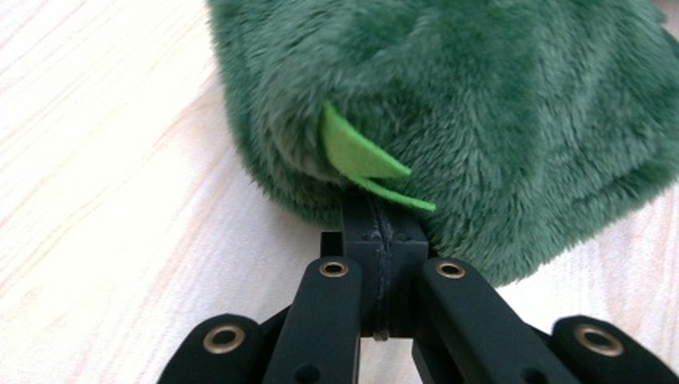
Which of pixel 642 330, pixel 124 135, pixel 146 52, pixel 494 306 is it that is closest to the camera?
pixel 494 306

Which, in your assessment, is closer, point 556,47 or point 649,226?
point 556,47

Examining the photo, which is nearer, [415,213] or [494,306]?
[494,306]

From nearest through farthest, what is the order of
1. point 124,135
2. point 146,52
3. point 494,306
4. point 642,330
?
point 494,306, point 642,330, point 124,135, point 146,52

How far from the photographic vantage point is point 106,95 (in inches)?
6.33

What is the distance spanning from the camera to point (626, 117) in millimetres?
87

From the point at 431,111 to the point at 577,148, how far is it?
0.041 metres

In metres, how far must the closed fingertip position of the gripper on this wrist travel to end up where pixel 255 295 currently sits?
0.049

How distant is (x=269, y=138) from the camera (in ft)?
0.304

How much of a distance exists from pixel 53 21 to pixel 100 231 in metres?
0.134

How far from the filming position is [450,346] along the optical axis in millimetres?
59

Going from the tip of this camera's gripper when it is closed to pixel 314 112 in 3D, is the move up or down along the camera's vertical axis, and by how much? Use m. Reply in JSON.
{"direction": "up", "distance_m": 0.026}

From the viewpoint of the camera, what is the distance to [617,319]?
0.387 ft

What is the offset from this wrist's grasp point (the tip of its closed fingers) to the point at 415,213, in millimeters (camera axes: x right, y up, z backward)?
(8, 2, 31)

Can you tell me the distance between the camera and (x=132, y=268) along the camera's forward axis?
0.124 metres

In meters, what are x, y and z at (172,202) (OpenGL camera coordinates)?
(-0.066, -0.004, -0.136)

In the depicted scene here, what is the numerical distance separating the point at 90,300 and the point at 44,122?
0.089 m

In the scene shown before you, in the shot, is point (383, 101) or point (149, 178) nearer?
point (383, 101)

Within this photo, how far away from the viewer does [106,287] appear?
0.121 metres

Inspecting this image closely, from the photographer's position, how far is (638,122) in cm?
8.6

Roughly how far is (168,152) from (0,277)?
0.233 ft

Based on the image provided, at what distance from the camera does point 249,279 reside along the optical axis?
12.3 centimetres

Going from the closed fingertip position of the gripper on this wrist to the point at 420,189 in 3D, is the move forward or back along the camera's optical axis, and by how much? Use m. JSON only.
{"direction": "back", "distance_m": 0.025}

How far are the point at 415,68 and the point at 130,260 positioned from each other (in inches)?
4.59

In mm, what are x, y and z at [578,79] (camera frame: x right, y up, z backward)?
(60, 28, -86)

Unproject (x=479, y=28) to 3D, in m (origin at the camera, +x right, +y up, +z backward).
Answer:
(0.032, 0.038, -0.079)

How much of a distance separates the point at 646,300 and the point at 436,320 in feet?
0.350
